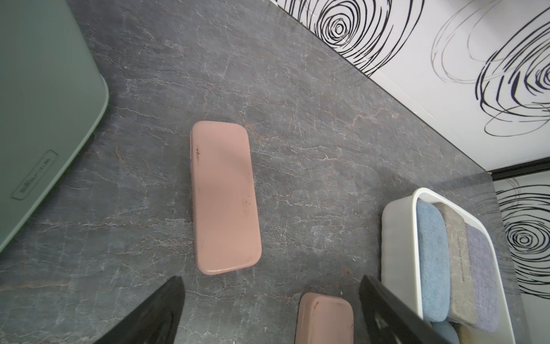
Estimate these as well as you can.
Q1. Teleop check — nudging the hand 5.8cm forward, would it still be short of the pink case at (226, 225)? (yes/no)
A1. yes

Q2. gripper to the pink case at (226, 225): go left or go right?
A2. left

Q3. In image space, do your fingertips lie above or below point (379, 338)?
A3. above

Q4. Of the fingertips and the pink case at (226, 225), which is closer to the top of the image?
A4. the pink case at (226, 225)

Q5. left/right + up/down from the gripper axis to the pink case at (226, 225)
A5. 5.1cm left, 5.3cm down

